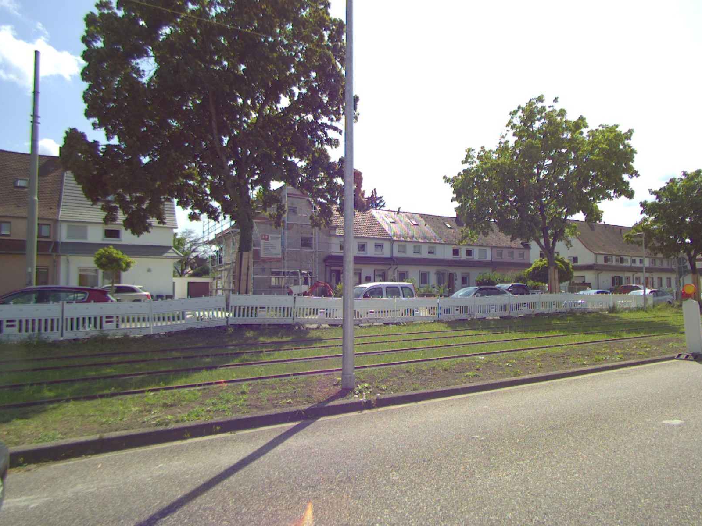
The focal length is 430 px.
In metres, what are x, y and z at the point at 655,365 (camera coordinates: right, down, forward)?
(5.53, 1.80, 7.64)

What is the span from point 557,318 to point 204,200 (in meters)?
16.0

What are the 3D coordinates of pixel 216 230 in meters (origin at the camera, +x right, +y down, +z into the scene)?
(-10.47, -2.42, 34.20)

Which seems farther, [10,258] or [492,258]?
[492,258]

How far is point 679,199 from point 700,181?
192 cm

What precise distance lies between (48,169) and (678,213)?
4472 centimetres

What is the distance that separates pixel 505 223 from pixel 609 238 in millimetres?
48187

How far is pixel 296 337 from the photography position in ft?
41.4

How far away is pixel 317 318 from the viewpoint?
15.4m

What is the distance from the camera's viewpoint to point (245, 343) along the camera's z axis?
1160 centimetres

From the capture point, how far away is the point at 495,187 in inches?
825

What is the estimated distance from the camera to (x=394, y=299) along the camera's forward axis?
1717cm

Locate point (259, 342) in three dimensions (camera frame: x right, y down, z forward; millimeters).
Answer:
(-2450, 2054, 11736)

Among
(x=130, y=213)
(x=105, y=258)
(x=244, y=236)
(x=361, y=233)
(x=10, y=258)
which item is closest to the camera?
(x=130, y=213)

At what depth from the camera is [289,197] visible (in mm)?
34727

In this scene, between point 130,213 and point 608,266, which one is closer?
point 130,213

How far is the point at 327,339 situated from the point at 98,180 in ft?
28.3

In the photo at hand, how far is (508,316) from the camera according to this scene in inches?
753

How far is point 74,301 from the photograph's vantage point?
12038mm

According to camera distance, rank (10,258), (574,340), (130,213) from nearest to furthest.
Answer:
(574,340), (130,213), (10,258)

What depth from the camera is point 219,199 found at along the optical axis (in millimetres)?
16918

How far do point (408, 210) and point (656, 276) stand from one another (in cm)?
4224
